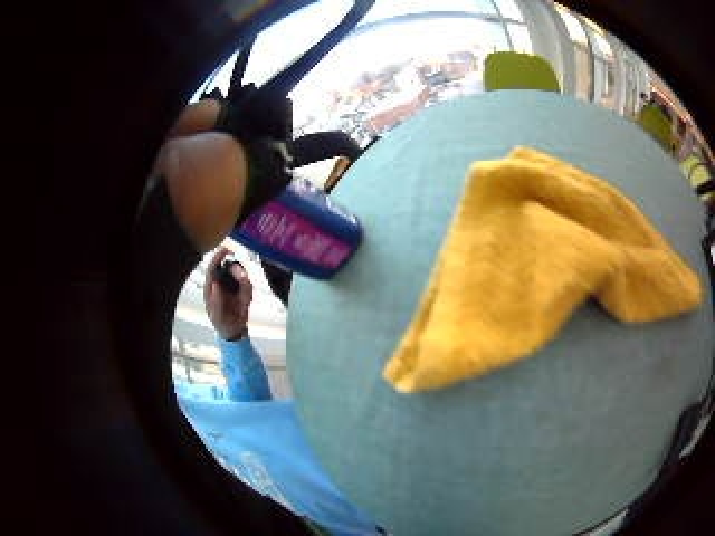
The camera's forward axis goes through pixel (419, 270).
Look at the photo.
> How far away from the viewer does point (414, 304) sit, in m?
About 0.153 meters.
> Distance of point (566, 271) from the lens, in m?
About 0.088 meters.
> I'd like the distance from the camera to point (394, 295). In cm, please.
About 16.7 centimeters.
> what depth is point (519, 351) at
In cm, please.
About 9.7 centimeters.
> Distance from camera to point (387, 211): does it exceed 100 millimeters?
Yes.
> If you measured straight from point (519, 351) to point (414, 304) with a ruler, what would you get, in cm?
About 9.0 centimeters.
